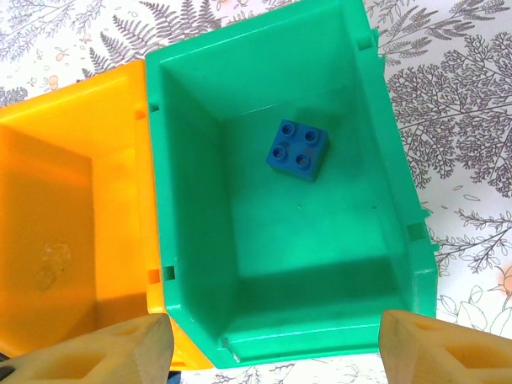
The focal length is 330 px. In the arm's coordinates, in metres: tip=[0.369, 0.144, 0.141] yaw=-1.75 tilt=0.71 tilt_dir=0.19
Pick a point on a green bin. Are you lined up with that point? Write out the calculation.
Green bin: pixel (194, 253)
Spot straight below the gripper: (331, 297)
Gap right in the picture ≈ -0.062 m
Gap up in the picture ≈ 0.026 m
Picture right, in the arm's axes = (cos(yaw), sin(yaw)) = (cos(-1.75), sin(-1.75)) = (-0.178, -0.984)
Picture up, in the arm's axes = (-sin(yaw), cos(yaw)) = (0.984, -0.178)
Move = gap right × picture right + gap up × picture up = -0.062 × (-0.178, -0.984) + 0.026 × (0.984, -0.178) = (0.037, 0.056) m
Goal = tip + move = (0.369, 0.144) + (0.037, 0.056) = (0.406, 0.200) m
Length of the move = √(0.037² + 0.056²) = 0.067 m
Lined up (within 0.02 m)? 0.067 ≥ 0.02, so no
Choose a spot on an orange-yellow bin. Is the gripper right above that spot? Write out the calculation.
Orange-yellow bin: pixel (50, 210)
Spot straight below the gripper: (331, 297)
Gap right in the picture ≈ -0.189 m
Gap up in the picture ≈ 0.061 m
Picture right, in the arm's axes = (cos(yaw), sin(yaw)) = (cos(-1.75), sin(-1.75)) = (-0.178, -0.984)
Picture up, in the arm's axes = (-sin(yaw), cos(yaw)) = (0.984, -0.178)
Move = gap right × picture right + gap up × picture up = -0.189 × (-0.178, -0.984) + 0.061 × (0.984, -0.178) = (0.094, 0.175) m
Goal = tip + move = (0.369, 0.144) + (0.094, 0.175) = (0.463, 0.319) m
Length of the move = √(0.094² + 0.175²) = 0.199 m
Lined up (within 0.02 m)? 0.199 ≥ 0.02, so no
